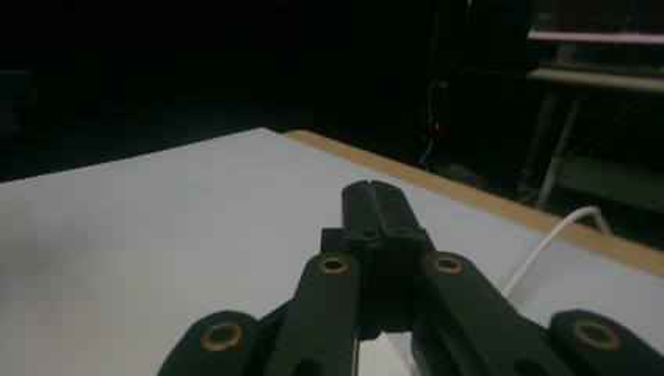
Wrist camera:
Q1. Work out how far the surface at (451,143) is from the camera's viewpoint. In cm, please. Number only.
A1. 215.0

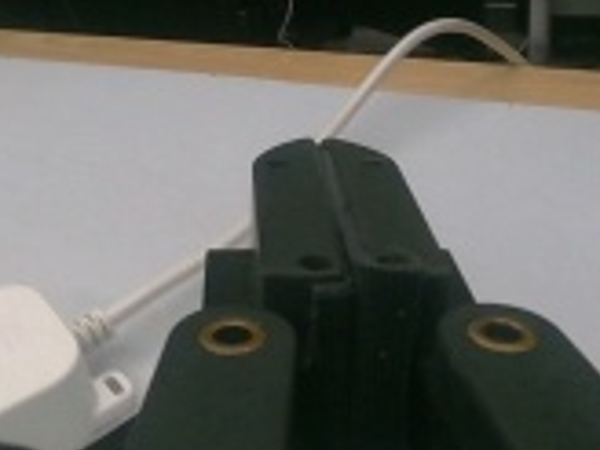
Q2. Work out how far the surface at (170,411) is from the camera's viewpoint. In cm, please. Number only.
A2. 6.3

